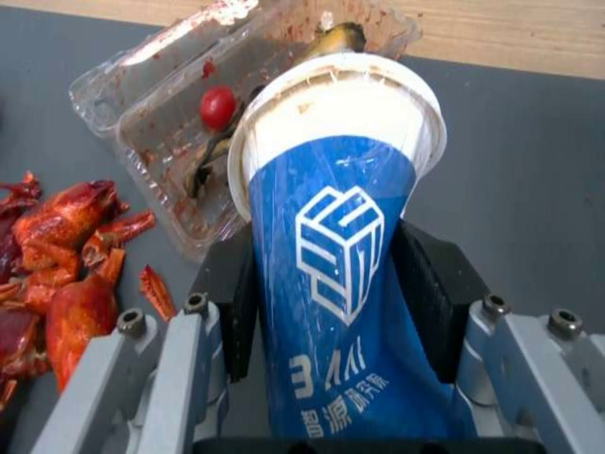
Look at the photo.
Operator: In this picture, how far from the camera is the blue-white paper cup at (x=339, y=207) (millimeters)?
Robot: 93 mm, roughly.
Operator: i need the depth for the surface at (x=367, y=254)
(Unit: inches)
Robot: The depth is 3.7 in.
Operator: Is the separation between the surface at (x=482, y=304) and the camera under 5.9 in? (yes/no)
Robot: Yes
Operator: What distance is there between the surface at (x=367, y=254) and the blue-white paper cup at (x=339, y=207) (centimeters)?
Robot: Approximately 1.4 cm.
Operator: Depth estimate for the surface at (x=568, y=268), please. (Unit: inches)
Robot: It's about 6.1 in away.
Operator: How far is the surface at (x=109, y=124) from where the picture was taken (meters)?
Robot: Estimated at 0.206 m.
